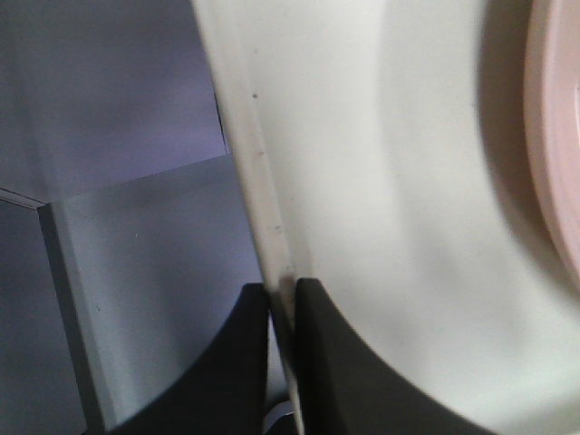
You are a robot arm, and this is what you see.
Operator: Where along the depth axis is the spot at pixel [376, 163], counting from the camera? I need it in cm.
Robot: 13.1 cm or so.
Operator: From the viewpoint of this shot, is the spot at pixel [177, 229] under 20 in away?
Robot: nope
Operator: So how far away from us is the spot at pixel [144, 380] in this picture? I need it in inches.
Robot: The spot at pixel [144, 380] sits about 40.0 in away.
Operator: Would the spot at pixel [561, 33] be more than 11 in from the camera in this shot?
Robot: nope
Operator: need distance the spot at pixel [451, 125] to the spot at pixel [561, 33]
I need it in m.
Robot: My estimate is 0.035 m.
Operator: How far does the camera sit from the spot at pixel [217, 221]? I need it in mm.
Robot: Roughly 1036 mm from the viewpoint.
